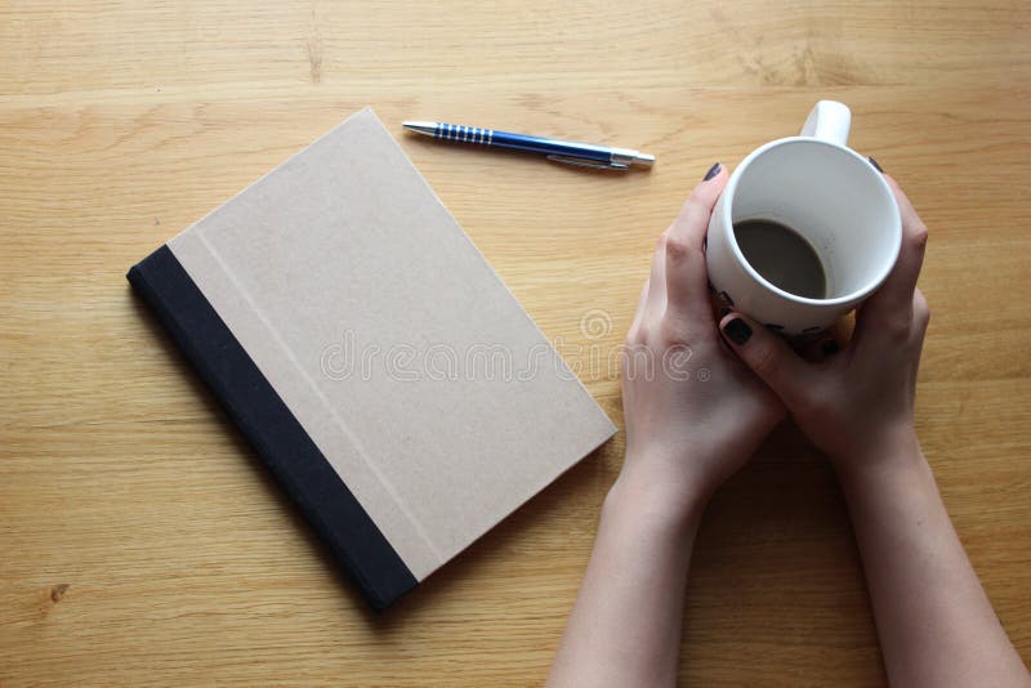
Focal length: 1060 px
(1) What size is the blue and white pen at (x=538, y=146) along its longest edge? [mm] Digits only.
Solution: 136
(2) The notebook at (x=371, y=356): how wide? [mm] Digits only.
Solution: 178
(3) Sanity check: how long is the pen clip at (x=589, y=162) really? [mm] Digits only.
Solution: 45
